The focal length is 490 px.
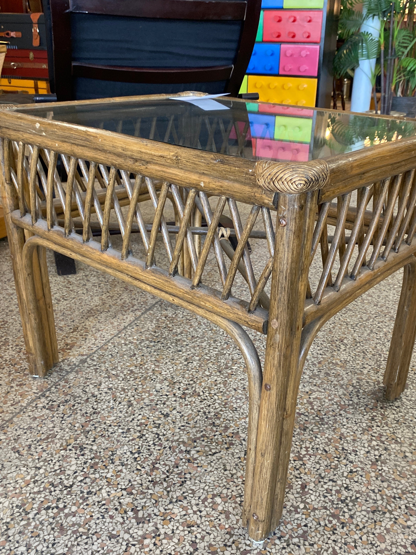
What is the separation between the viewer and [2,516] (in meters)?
0.79

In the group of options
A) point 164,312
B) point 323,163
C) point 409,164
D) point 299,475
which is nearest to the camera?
point 323,163

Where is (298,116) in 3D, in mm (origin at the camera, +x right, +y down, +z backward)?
(186, -329, -1003)

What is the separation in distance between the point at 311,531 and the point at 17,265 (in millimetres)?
757

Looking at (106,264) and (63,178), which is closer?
(106,264)

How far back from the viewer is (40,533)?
2.49 feet

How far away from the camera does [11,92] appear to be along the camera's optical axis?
4248mm

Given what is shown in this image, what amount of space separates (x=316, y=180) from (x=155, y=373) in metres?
0.75

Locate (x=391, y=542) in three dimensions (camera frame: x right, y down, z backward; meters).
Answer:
(0.28, 0.41, -0.74)

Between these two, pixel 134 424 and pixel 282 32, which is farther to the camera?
pixel 282 32

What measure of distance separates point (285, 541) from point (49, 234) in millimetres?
661

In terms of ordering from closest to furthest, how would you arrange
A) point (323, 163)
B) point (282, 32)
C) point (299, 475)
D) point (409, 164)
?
point (323, 163) < point (409, 164) < point (299, 475) < point (282, 32)

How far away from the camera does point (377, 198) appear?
746mm

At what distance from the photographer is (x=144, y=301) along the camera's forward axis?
1.49 metres

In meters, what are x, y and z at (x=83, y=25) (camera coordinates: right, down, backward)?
(-0.33, -0.66, -1.31)

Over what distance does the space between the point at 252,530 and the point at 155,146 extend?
22.7 inches

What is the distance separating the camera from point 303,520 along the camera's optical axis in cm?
78

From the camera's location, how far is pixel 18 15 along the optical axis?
4368 mm

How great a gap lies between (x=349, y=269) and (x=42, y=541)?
1.38 metres

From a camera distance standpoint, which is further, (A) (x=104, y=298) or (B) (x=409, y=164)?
(A) (x=104, y=298)

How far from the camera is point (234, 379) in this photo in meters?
1.13

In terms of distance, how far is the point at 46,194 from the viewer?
885mm

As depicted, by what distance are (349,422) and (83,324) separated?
0.75 m
